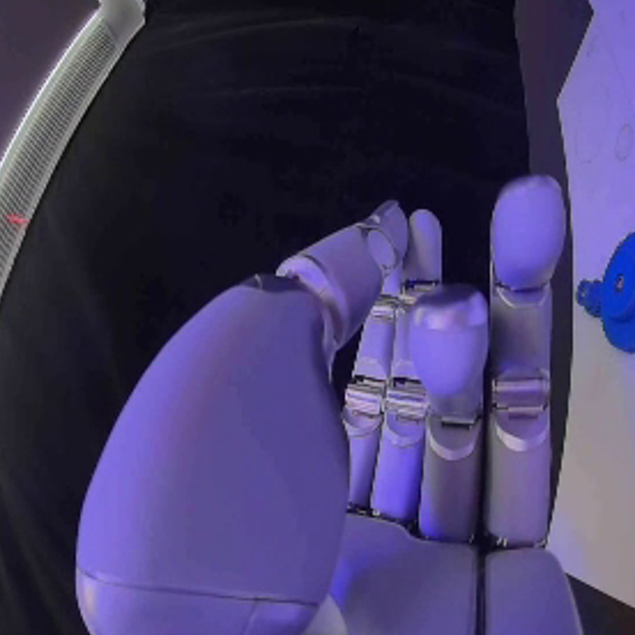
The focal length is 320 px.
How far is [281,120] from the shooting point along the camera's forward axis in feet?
2.670

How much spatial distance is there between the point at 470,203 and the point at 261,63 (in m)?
0.756

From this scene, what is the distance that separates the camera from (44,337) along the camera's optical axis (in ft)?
2.662

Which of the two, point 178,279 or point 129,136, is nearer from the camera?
point 178,279

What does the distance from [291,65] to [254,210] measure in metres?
0.451

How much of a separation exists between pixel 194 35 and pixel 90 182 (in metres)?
0.657

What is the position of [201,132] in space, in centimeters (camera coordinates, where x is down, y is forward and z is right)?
(-46.3, 87.8, -35.8)

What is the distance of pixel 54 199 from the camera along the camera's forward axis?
1.016 metres

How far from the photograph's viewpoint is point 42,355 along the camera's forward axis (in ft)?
2.599

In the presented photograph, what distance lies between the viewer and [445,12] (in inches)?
31.73

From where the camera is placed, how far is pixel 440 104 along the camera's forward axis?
2.388 ft

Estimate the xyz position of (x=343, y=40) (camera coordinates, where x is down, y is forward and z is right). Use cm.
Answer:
(-70.9, 86.0, 8.7)

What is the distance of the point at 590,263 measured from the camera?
0.195 meters

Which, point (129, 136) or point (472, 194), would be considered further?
point (129, 136)

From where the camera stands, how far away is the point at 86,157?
3.378 feet

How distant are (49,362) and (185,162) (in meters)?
0.669

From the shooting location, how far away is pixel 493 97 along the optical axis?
70.5 centimetres

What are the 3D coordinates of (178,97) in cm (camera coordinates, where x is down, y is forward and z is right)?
(-63.8, 96.8, -49.6)

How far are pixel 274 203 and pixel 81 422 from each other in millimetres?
700

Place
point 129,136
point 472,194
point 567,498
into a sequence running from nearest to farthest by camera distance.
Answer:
point 567,498 → point 472,194 → point 129,136

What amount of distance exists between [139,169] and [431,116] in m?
0.901

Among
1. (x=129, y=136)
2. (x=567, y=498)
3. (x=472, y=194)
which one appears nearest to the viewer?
(x=567, y=498)

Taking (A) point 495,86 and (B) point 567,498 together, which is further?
(A) point 495,86
